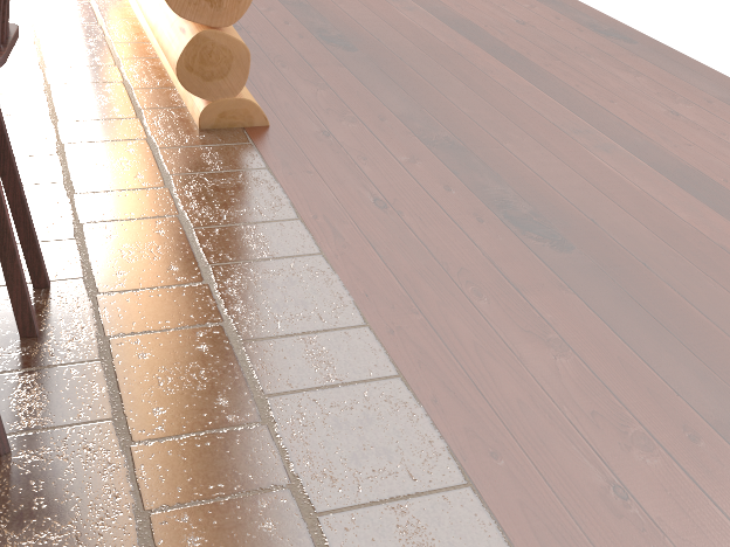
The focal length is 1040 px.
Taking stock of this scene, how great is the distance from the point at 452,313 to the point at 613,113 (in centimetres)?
240

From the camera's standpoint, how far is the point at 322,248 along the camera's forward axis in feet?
12.5

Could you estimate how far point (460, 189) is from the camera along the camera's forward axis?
14.3ft

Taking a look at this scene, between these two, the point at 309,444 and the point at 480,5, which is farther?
the point at 480,5

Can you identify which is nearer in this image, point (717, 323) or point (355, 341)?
point (355, 341)

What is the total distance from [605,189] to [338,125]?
1.32 m

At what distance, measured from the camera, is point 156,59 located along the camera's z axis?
225 inches

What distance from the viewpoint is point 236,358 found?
3.12 m

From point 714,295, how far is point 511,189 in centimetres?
107

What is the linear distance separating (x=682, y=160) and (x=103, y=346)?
2.92 meters

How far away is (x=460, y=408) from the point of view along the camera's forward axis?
295cm

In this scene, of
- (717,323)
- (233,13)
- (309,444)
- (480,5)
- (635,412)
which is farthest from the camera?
(480,5)

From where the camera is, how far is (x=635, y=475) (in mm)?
2713

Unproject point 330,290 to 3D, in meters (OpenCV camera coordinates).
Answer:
(-0.12, 0.06, 3.52)

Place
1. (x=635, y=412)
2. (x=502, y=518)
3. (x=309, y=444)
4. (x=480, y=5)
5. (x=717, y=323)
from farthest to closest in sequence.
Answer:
(x=480, y=5) → (x=717, y=323) → (x=635, y=412) → (x=309, y=444) → (x=502, y=518)

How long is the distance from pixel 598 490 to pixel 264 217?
184 centimetres

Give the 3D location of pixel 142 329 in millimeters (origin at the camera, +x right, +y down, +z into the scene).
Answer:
(-683, 171, 3247)

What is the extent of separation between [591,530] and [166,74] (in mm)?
3767

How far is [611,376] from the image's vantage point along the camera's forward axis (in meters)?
3.13

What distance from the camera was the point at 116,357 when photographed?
3102 mm

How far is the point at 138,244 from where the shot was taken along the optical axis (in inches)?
148

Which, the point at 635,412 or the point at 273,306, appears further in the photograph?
the point at 273,306

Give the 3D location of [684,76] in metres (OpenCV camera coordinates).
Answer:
(1.91, -1.18, 6.07)
